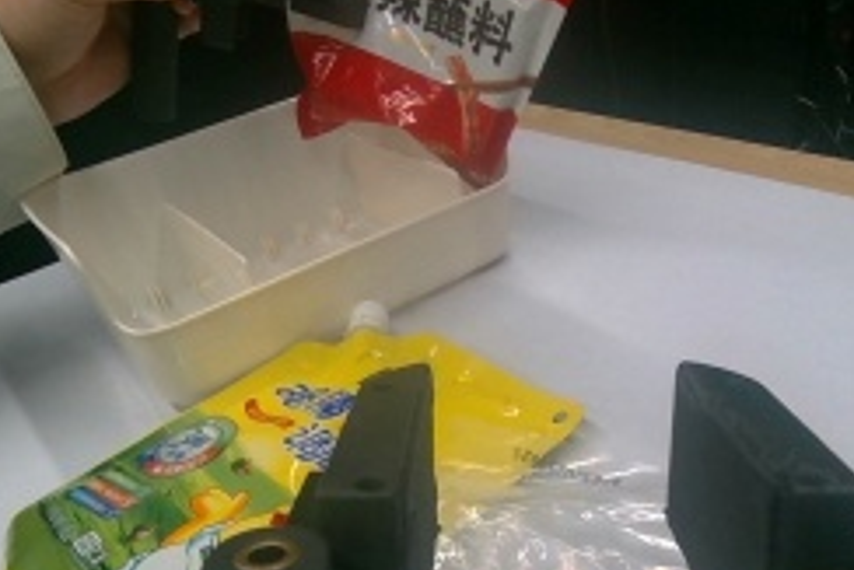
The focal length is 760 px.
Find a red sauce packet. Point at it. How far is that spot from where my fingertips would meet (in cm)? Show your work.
Where the fingertips would meet: pixel (549, 415), depth ≈ 11.2 cm
Red sauce packet: pixel (432, 71), depth ≈ 40.6 cm
Forward = object depth − fingertip depth = 40.6 − 11.2 = 29.4 cm
Right of the fingertips ≈ -3.9 cm
Down from the fingertips ≈ -16.7 cm
Distance = √(forward² + right² + down²) = √(29.4² + (-3.9)² + (-16.7)²) = 34.0 cm
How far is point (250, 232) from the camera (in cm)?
47.6
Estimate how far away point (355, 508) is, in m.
0.071
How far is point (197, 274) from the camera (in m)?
0.427
